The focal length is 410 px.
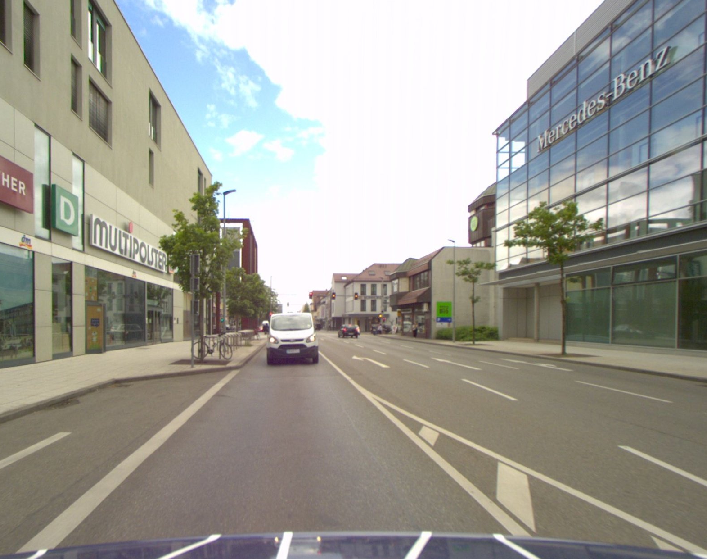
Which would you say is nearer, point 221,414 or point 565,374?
point 221,414

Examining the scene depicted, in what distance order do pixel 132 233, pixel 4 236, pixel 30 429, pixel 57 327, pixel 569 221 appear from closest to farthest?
pixel 30 429
pixel 4 236
pixel 57 327
pixel 132 233
pixel 569 221

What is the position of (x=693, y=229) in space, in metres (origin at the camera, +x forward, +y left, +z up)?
(19.60, -13.55, 1.82)

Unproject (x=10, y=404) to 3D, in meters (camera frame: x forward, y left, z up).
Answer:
(6.97, 6.87, -2.45)

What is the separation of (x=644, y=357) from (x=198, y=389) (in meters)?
18.4

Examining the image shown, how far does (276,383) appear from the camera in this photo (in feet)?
35.4

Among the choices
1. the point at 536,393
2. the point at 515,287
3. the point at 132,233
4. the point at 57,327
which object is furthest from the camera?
the point at 515,287

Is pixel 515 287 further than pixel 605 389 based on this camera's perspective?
Yes

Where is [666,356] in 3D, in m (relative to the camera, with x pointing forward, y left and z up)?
(19.11, -12.71, -3.36)

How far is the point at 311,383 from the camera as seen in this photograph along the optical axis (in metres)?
10.6

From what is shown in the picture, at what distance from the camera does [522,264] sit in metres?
31.4

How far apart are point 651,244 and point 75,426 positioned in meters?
24.2

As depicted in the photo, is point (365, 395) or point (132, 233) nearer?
point (365, 395)

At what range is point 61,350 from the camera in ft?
43.8

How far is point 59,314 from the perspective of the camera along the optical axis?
1386 centimetres

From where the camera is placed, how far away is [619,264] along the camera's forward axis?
76.5 feet

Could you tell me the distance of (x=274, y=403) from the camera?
804cm

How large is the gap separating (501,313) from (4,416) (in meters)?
33.3

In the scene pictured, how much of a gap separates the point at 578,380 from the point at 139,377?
42.2 ft

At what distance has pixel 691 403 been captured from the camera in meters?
9.69

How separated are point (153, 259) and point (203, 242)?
10844 millimetres

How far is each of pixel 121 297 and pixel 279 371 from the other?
35.4 feet

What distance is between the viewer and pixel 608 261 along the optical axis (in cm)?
2261
